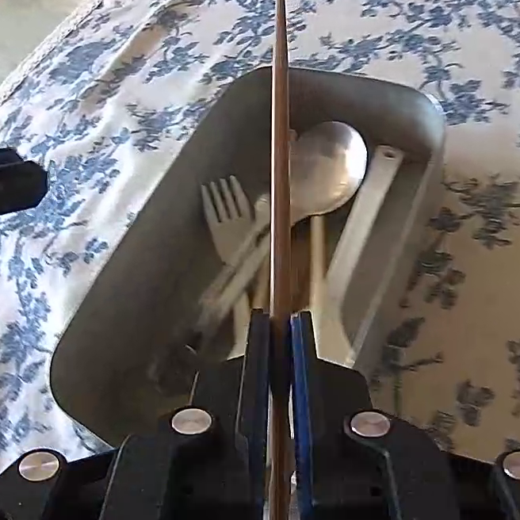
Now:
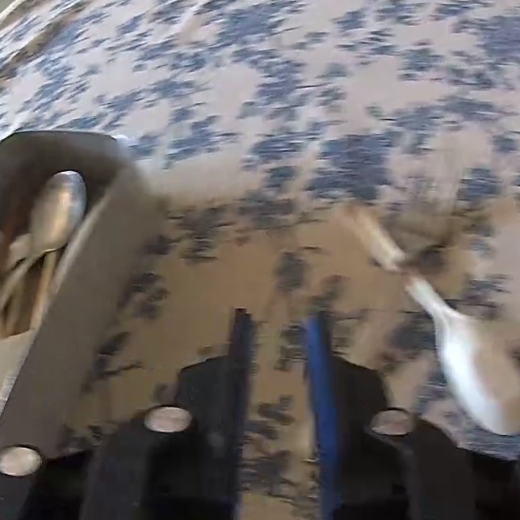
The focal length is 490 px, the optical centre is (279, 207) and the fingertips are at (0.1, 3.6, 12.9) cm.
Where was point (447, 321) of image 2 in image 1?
out of view
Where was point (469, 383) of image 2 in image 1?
out of view
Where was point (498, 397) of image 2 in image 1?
out of view
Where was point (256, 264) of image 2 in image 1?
out of view
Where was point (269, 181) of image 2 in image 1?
out of view
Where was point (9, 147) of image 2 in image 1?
[252, 82]
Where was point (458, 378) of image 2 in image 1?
out of view
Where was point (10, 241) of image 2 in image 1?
[255, 198]
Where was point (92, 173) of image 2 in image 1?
[370, 127]
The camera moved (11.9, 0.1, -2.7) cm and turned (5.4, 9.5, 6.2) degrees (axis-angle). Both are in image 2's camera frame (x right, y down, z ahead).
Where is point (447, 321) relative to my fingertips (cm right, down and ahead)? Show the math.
In image 1: out of view, so can't triangulate
Estimated depth ≈ 21.2 cm
Right of the camera ≈ 7.8 cm
Down from the camera ≈ 5.2 cm
Offset = (right, down, depth) - fingertips = (7.8, 5.2, 21.2) - (0.1, 3.6, 12.9) = (7.7, 1.6, 8.3) cm
Between the fingers? no
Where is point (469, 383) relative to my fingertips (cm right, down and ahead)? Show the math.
In image 1: out of view, so can't triangulate
Estimated depth ≈ 19.3 cm
Right of the camera ≈ 8.3 cm
Down from the camera ≈ 7.7 cm
Offset = (right, down, depth) - fingertips = (8.3, 7.7, 19.3) - (0.1, 3.6, 12.9) = (8.2, 4.1, 6.4) cm
Between the fingers? no
